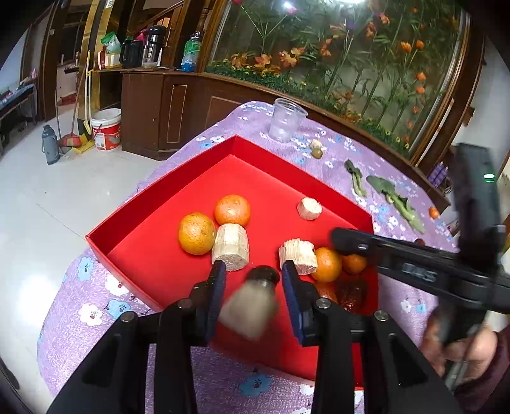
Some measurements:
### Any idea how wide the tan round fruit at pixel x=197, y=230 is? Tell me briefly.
Around 29mm across.

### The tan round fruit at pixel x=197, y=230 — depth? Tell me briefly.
Estimated at 138mm.

